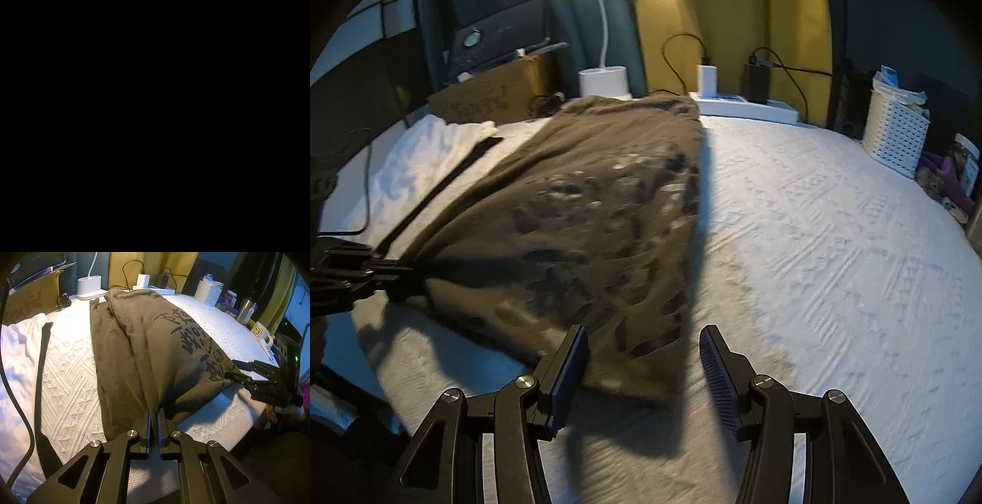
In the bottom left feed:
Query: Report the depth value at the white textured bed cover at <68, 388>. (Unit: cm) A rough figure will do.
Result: Roughly 13 centimetres from the viewpoint.
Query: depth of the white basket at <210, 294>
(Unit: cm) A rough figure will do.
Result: Its depth is about 41 centimetres.
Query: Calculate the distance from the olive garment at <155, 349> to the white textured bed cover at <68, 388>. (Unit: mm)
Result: ~129 millimetres
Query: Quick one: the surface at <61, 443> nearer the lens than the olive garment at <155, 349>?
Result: yes
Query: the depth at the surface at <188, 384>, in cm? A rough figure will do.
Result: It's about 14 centimetres away.
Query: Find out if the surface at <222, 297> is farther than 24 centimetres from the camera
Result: yes
